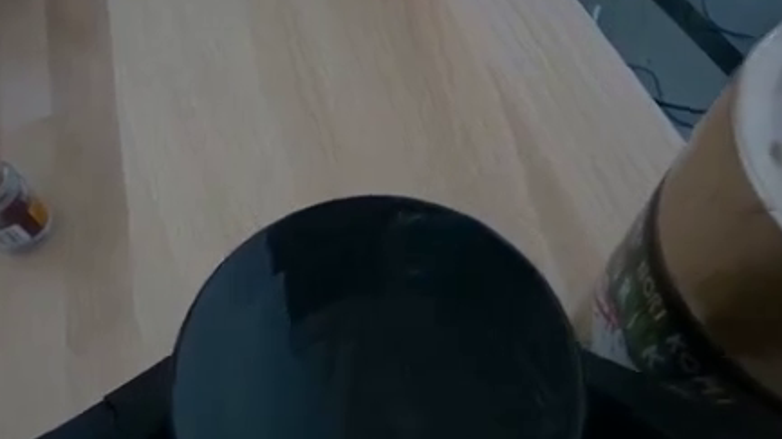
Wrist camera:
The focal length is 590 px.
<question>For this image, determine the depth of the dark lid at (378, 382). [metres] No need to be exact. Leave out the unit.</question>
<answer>0.07</answer>
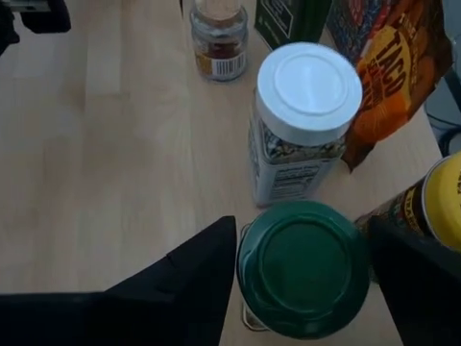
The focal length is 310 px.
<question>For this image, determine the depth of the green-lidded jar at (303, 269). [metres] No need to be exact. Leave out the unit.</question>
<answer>0.08</answer>
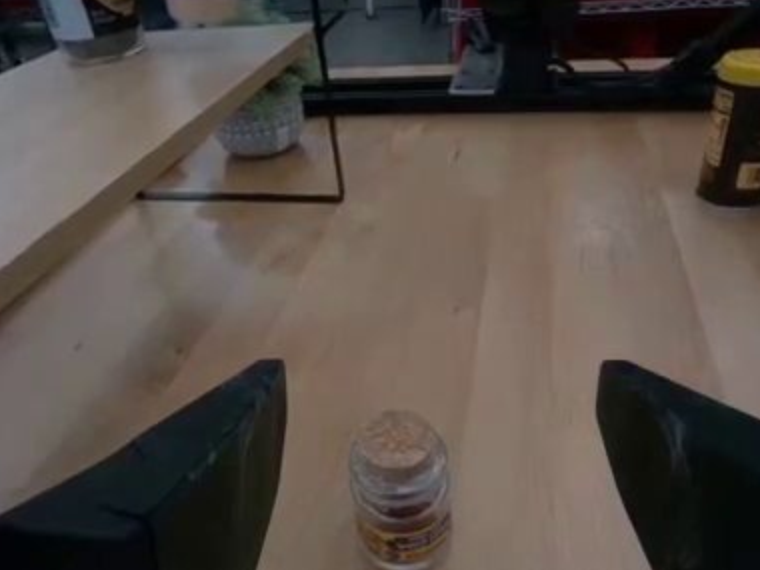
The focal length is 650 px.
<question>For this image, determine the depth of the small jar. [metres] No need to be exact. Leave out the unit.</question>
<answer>0.24</answer>
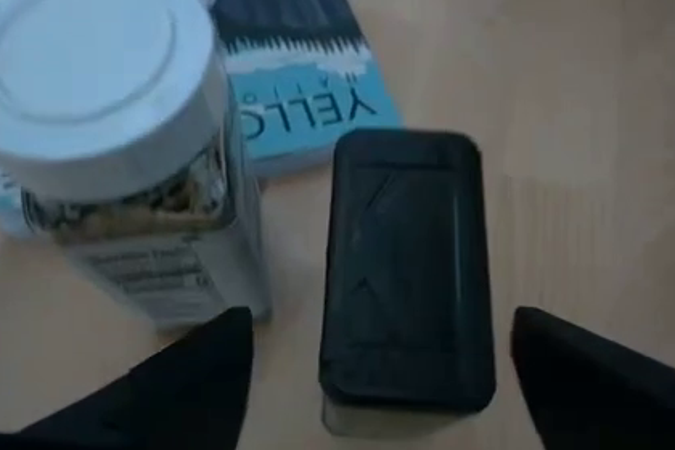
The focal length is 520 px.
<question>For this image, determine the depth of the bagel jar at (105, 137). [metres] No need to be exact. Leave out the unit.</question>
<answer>0.08</answer>
